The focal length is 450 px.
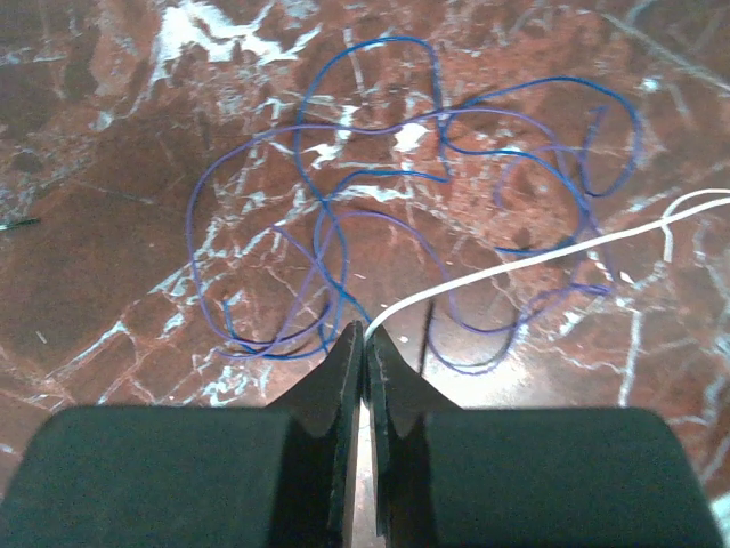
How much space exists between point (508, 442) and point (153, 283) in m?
0.244

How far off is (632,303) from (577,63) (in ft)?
0.538

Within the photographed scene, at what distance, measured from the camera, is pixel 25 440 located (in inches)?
9.40

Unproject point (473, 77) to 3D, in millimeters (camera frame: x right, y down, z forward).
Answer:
(65, -120, 270)

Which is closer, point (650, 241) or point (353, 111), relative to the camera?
point (353, 111)

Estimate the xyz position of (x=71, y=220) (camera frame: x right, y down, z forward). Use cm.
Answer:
(-15.6, -2.9, 23.3)

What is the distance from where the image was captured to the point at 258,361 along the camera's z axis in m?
0.259

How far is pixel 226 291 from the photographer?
25.2 cm

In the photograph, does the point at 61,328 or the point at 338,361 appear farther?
the point at 61,328

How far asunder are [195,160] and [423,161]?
13.0 cm

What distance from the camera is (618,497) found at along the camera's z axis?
3.4cm

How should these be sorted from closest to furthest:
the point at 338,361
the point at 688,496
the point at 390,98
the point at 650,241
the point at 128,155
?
the point at 688,496 < the point at 338,361 < the point at 128,155 < the point at 390,98 < the point at 650,241

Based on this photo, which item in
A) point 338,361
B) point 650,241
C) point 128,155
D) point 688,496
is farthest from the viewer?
point 650,241

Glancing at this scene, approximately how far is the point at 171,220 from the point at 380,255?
4.68 inches

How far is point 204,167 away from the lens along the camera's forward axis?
0.244 metres

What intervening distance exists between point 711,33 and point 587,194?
0.141 m

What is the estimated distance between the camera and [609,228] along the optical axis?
11.73 inches

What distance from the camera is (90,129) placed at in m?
0.231

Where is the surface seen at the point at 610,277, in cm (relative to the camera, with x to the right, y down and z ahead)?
(16.6, 0.2, 30.1)

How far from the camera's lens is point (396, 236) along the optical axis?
0.269m

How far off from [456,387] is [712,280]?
0.206 metres

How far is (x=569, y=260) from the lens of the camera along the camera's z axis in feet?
0.964

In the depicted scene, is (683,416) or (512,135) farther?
(683,416)
